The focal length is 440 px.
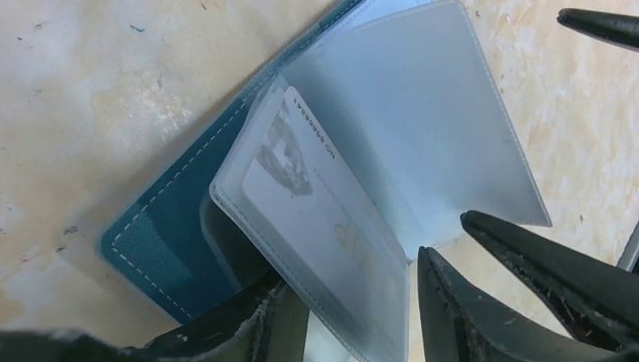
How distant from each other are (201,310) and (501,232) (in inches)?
4.12

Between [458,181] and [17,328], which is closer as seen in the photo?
[17,328]

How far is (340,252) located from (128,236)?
5.9 cm

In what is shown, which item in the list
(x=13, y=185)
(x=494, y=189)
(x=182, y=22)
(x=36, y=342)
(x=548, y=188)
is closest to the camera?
(x=36, y=342)

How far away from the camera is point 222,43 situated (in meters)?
0.139

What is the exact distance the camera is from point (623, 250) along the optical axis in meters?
0.370

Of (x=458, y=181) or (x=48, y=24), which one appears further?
(x=458, y=181)

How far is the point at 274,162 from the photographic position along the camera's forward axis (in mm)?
117

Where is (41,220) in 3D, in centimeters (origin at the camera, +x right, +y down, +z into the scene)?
(-6.7, 1.0, 11.3)

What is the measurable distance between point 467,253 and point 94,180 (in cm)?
17.3

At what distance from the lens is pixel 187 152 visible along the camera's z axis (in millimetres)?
133

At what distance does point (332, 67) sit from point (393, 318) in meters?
0.089

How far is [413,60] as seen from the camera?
0.148m

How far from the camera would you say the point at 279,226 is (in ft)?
0.363

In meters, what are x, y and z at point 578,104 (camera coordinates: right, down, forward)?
(0.183, -0.054, 0.296)

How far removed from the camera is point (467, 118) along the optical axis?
15.2 centimetres

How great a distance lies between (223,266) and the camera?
14.0 centimetres

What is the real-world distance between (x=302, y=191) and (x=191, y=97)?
0.142 ft

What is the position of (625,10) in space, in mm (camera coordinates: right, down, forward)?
(252, -141, 343)

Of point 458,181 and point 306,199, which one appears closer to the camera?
point 306,199

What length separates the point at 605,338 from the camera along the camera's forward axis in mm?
122

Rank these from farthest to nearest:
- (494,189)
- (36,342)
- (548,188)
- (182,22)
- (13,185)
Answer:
1. (548,188)
2. (494,189)
3. (182,22)
4. (13,185)
5. (36,342)

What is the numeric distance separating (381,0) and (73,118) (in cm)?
11.1
